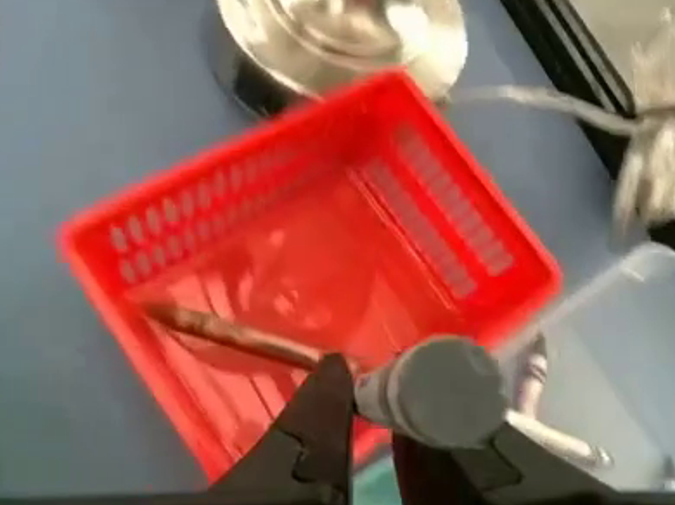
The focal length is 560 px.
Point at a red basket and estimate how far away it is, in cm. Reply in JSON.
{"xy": [336, 230], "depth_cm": 26.0}
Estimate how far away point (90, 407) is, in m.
0.212
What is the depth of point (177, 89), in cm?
26.6
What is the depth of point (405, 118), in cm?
23.6
